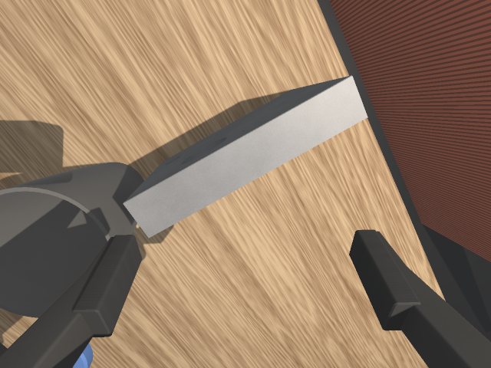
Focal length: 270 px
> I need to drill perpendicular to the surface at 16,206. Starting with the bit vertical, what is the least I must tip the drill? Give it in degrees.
85
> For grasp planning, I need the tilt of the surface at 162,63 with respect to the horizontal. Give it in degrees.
0
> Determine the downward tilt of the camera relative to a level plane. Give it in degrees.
73
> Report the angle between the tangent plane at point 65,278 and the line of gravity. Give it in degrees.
4
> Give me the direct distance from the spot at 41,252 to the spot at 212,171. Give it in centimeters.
18
